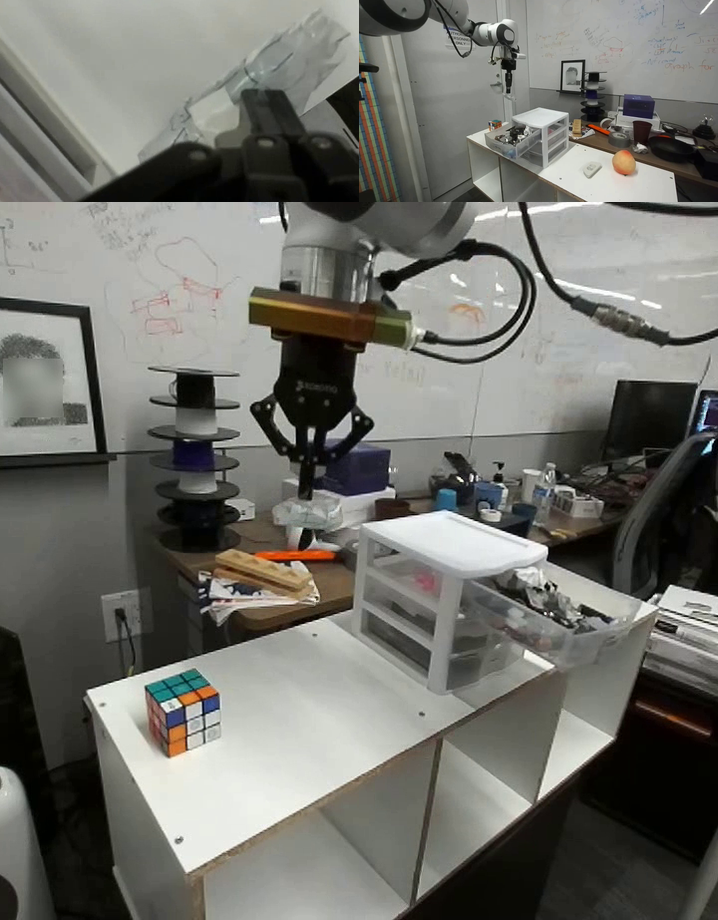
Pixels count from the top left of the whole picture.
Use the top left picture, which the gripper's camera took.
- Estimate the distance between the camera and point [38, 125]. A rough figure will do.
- Point [38, 125] appears at a camera distance of 41 cm.
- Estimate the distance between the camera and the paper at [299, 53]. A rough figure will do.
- The paper at [299, 53] appears at a camera distance of 19 cm.
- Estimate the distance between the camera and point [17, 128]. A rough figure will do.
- Point [17, 128] appears at a camera distance of 37 cm.
